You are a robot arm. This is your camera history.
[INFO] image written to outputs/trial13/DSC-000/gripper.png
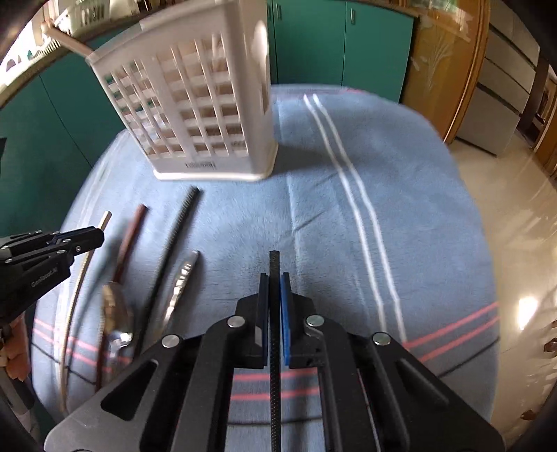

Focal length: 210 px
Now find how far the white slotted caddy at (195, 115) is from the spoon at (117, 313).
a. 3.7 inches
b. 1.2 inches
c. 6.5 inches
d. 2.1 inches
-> c
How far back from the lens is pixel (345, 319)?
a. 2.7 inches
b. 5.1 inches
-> b
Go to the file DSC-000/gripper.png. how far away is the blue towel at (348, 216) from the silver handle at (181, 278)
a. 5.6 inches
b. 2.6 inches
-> a
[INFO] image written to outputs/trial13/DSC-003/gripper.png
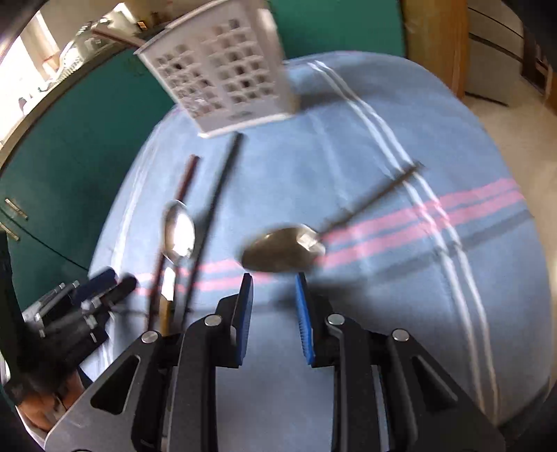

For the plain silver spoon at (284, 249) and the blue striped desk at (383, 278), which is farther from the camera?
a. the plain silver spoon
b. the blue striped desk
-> a
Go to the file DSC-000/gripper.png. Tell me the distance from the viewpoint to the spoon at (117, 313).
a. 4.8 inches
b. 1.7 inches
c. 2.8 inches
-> a
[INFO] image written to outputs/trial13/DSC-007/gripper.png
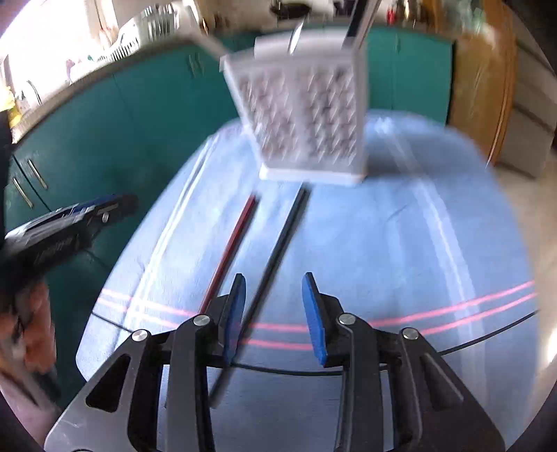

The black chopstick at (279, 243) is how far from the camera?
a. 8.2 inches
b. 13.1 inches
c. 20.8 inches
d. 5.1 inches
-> a
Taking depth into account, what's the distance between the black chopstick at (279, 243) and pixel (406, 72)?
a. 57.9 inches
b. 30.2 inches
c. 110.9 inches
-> a
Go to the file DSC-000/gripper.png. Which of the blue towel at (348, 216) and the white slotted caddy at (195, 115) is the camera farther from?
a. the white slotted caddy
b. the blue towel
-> b
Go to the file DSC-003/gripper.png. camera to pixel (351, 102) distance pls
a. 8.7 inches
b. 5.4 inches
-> a
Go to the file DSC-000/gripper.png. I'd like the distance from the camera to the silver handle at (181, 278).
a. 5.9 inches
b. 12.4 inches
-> a
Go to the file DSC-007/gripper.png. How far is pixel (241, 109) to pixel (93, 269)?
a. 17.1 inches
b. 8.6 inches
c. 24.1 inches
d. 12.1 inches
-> c
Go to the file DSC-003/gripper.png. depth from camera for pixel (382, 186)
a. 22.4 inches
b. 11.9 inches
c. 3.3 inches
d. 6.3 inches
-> d
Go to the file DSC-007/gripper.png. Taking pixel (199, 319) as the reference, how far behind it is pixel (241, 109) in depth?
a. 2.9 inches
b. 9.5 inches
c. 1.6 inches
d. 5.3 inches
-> d
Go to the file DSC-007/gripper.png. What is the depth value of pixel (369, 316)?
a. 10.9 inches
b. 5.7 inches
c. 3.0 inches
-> b
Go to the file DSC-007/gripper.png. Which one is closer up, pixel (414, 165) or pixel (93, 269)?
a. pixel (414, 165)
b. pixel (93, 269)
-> a
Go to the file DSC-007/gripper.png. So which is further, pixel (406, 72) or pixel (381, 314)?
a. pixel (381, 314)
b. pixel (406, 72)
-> b
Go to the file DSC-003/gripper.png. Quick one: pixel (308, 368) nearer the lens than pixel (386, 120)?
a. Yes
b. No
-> a
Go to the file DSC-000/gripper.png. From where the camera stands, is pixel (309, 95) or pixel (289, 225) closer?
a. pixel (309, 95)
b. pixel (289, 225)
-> b
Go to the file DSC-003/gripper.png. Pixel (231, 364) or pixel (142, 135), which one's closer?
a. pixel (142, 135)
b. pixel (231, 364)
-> b
